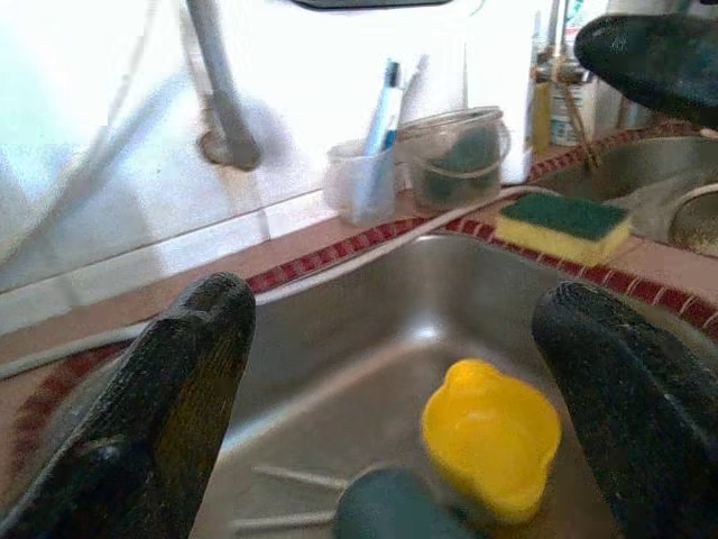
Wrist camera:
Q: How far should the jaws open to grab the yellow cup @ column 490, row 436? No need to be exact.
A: It measures about 107 mm.
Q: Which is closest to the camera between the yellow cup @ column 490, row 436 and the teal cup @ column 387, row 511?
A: Closer: the teal cup
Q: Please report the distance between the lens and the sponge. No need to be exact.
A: Estimated at 385 mm.
